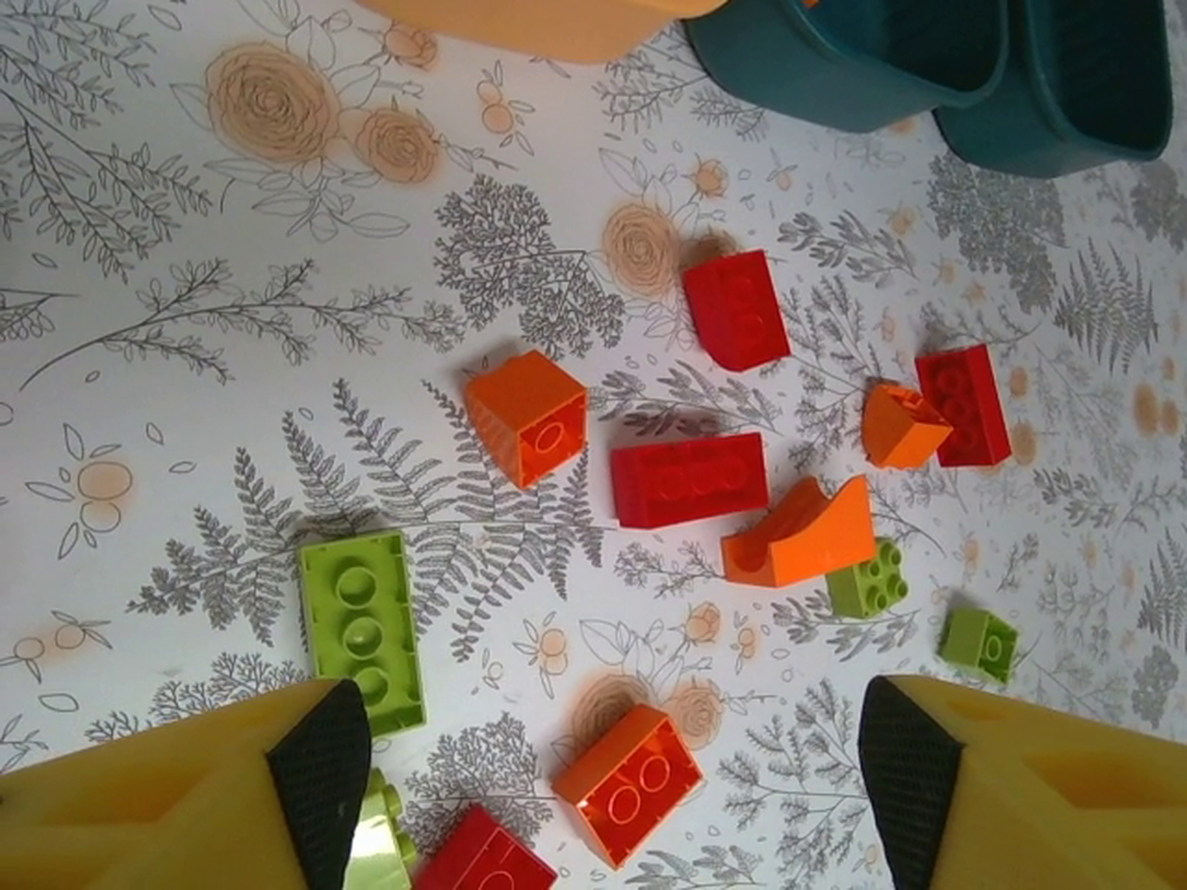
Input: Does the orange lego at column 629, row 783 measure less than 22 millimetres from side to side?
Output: No.
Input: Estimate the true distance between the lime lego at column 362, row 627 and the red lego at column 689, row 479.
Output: Close to 132 millimetres.
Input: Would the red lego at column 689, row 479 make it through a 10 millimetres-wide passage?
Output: No.
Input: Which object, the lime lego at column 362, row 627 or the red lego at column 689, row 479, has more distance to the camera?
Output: The red lego sits farther back.
